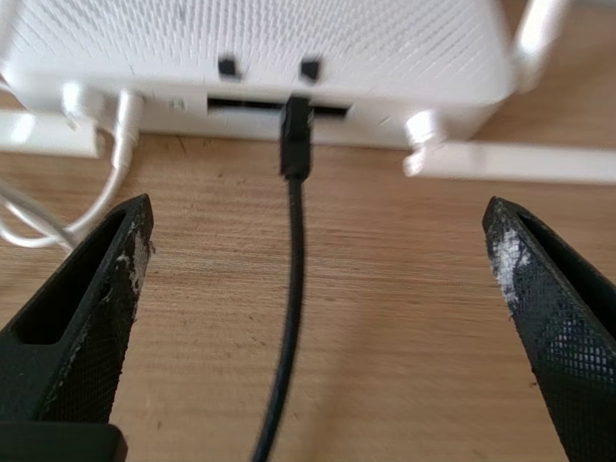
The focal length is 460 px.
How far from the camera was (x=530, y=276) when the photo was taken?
10.1 cm

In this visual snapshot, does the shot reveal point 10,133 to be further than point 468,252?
No

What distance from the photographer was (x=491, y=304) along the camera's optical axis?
7.75 inches

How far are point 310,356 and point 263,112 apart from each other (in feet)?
0.329

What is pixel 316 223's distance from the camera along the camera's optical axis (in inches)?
7.82

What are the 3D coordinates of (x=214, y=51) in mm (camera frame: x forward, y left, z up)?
(173, 36, 69)

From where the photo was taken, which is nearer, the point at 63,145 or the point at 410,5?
the point at 63,145

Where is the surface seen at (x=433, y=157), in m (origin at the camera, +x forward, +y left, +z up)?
(0.187, -0.051, 0.030)

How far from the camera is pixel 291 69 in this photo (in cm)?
17.7

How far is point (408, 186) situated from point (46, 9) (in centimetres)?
16.7

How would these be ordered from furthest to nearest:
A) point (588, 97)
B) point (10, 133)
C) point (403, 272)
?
point (588, 97), point (403, 272), point (10, 133)

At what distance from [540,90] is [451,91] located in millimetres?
102

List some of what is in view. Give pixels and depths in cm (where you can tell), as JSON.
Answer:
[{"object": "ethernet cable", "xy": [297, 281]}, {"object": "router", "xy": [252, 34], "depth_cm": 17.9}]

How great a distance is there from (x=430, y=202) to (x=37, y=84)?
0.564 feet

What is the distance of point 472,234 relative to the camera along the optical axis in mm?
209

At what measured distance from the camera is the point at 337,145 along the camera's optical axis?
0.708ft

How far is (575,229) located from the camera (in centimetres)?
22.0

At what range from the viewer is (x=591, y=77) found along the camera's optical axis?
26.7 cm
